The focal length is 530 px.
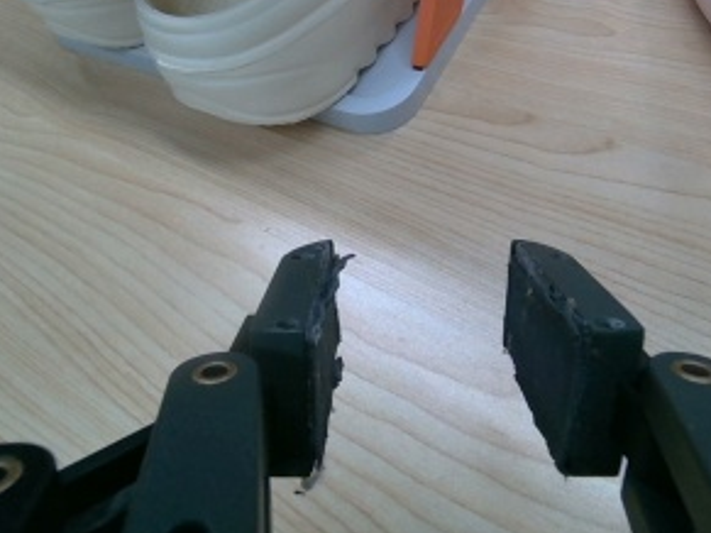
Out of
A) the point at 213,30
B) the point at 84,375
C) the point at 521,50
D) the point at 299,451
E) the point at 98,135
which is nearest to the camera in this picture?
the point at 299,451

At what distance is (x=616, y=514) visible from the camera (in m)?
0.145

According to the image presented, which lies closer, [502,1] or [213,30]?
[213,30]

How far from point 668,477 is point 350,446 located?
0.119 metres

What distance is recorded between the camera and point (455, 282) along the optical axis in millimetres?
189

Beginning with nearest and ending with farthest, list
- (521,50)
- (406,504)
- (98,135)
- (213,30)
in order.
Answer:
(406,504) < (213,30) < (521,50) < (98,135)

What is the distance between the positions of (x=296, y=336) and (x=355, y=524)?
4.37 inches

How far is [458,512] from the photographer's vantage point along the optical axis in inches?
6.13

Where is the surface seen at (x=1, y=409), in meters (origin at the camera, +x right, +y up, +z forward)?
(-0.136, -0.055, 0.211)

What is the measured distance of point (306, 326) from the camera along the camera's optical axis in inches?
2.99

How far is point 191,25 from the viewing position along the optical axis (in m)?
0.185

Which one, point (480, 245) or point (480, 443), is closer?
point (480, 443)

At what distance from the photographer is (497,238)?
19.3 centimetres

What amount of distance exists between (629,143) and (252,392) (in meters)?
0.186

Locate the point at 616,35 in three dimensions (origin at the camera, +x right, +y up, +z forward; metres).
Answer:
(0.114, 0.100, 0.223)

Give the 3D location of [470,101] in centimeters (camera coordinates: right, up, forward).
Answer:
(5.0, 7.1, 22.5)

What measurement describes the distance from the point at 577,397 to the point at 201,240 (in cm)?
18.1

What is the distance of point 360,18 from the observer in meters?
0.208

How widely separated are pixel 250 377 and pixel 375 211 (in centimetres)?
14.6

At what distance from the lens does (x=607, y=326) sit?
7.2cm

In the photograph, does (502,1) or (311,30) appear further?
(502,1)

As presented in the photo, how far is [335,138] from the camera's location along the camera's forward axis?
0.765 feet

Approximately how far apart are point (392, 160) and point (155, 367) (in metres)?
0.123
